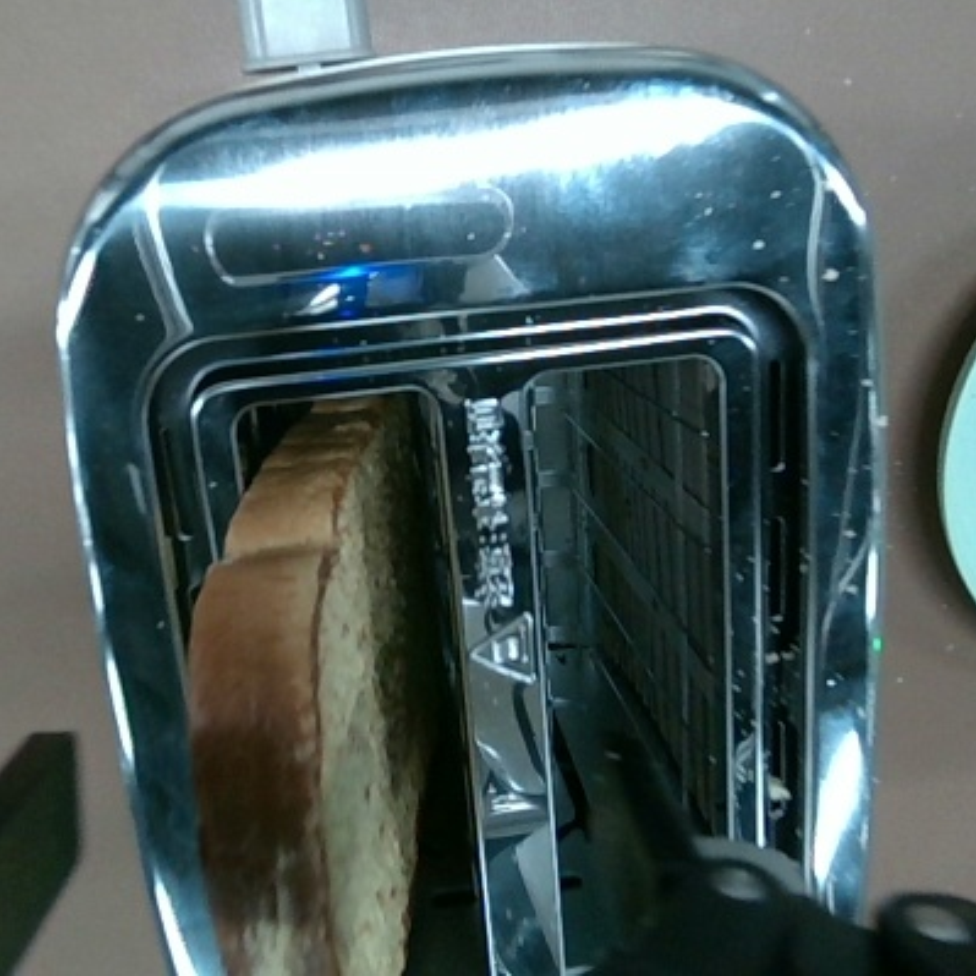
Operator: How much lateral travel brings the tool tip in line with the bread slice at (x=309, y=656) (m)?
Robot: 0.002 m to the left
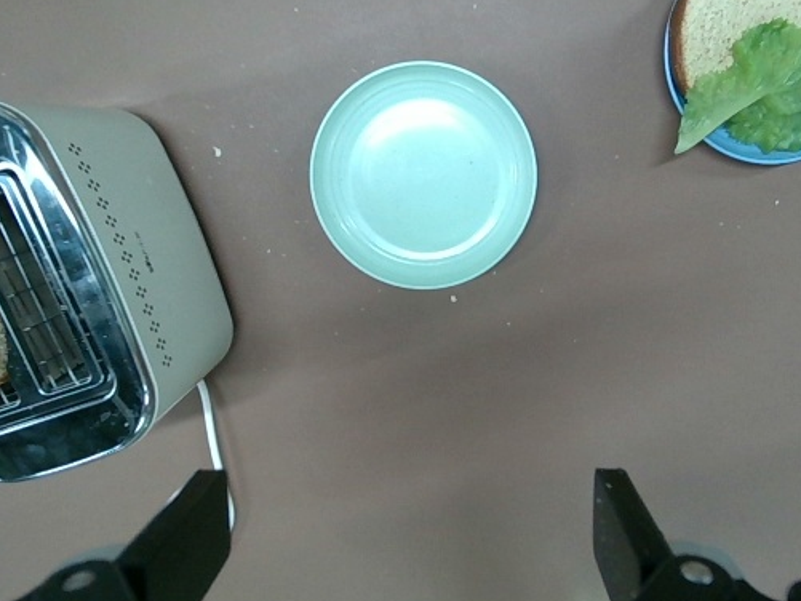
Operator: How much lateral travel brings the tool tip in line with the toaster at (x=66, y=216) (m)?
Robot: 0.234 m to the left
